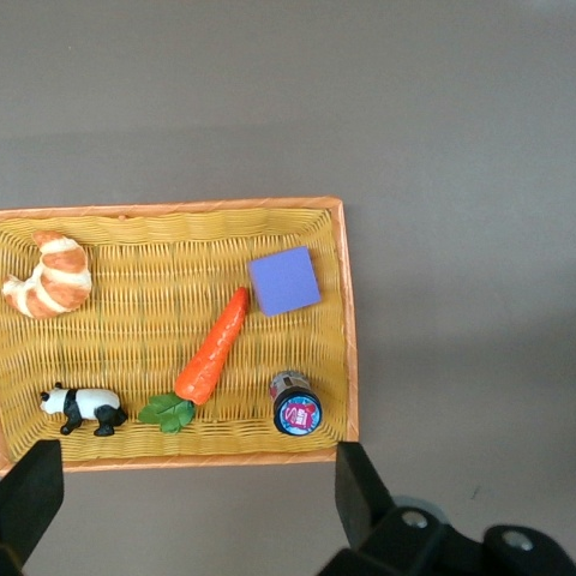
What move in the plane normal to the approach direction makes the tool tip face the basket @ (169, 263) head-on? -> left 59 millimeters; up 63 millimeters
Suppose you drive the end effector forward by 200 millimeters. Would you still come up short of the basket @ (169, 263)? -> yes
